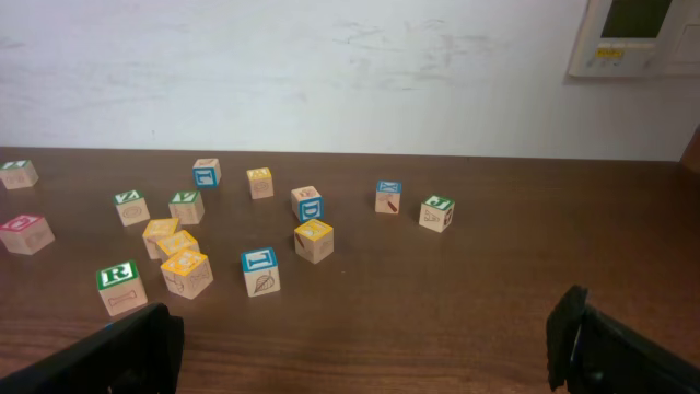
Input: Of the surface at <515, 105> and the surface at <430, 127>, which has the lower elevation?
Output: surface at <430, 127>
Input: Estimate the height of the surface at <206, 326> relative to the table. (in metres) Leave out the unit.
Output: 0.000
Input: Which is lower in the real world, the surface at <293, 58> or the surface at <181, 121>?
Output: surface at <181, 121>
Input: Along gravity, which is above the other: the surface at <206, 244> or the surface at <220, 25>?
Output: surface at <220, 25>
